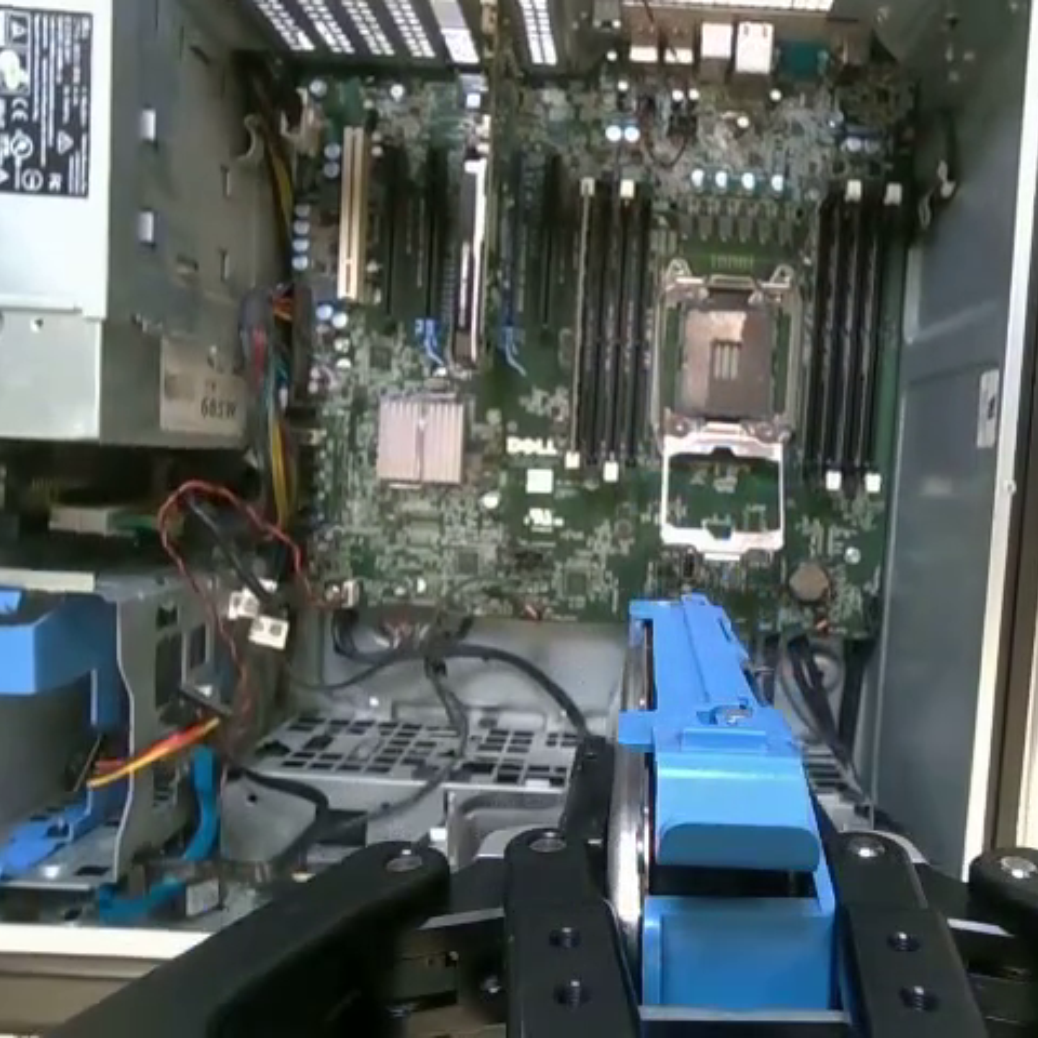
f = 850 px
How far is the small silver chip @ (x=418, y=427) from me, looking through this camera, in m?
approximately 0.442 m

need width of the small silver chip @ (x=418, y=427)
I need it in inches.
approximately 1.7 in

